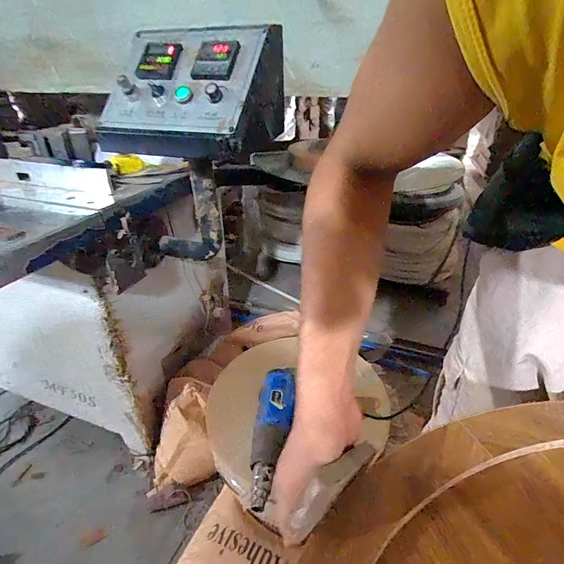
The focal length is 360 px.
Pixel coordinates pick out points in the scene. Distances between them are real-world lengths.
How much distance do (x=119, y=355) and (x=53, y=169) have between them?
0.44 meters

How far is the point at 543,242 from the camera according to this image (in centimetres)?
41.6

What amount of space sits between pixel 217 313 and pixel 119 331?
0.39 metres

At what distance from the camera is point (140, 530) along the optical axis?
3.148 feet

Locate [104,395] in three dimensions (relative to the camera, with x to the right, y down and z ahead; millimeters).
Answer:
(-494, 317, 1001)

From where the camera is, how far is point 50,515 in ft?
3.19

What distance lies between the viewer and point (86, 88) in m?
1.48

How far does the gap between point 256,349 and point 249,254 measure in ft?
3.56

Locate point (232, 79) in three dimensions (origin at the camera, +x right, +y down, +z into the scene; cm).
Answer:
(-8.3, -34.0, 60.4)

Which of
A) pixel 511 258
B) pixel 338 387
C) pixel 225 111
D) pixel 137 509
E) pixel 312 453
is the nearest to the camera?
pixel 312 453

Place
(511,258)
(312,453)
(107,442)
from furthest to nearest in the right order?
(107,442) > (511,258) > (312,453)

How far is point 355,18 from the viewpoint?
1034 mm

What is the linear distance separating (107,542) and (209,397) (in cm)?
44.6

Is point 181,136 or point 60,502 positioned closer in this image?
point 181,136

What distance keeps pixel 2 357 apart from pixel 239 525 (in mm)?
895

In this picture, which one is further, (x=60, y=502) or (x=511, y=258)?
(x=60, y=502)

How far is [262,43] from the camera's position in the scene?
606 millimetres

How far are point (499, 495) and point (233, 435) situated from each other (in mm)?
818

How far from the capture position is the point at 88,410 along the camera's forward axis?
42.53 inches

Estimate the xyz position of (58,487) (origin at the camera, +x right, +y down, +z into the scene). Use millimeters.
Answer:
(-644, 593, 1034)

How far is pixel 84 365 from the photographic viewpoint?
3.153ft

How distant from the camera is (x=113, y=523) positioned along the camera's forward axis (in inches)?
38.18

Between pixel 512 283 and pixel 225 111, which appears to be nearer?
pixel 512 283
